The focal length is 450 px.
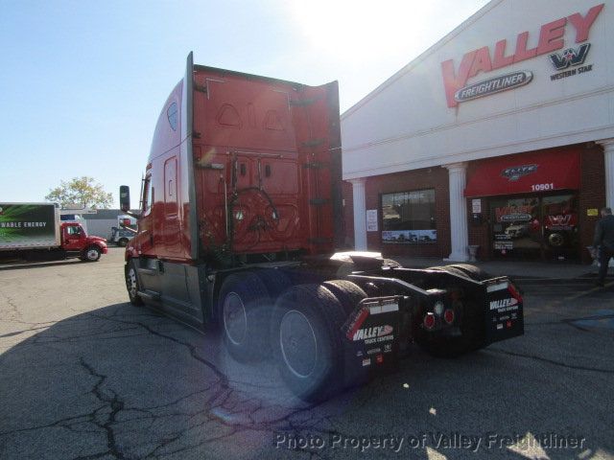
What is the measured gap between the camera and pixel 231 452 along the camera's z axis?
3047 millimetres

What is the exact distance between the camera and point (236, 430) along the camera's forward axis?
3.38 metres

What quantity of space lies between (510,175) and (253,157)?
9.87 metres

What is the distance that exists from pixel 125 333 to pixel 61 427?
3337 mm

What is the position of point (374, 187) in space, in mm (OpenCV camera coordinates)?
(2648, -1672, 17500)

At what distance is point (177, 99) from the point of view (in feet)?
20.1

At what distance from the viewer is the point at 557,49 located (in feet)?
40.3

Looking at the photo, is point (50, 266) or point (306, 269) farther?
point (50, 266)

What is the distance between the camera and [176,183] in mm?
6328

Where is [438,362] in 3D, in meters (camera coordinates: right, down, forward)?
(1.41, 1.42, 4.76)

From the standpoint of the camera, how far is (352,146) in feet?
58.7

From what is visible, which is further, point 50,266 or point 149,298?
point 50,266

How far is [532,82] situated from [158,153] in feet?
35.9

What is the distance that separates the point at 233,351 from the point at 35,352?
2.84 meters

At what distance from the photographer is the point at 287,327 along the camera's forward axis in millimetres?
4156

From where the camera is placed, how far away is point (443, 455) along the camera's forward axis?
292 centimetres

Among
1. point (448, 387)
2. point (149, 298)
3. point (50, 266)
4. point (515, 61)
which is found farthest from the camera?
point (50, 266)

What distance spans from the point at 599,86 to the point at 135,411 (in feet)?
42.7

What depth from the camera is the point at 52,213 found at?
74.8 ft

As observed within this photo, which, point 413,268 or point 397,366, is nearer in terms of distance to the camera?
point 397,366

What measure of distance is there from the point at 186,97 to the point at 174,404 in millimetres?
3665

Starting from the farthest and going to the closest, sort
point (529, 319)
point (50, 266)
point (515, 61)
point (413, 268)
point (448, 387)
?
point (50, 266), point (515, 61), point (529, 319), point (413, 268), point (448, 387)

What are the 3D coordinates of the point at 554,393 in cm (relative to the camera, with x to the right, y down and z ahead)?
(213, 140, 383)
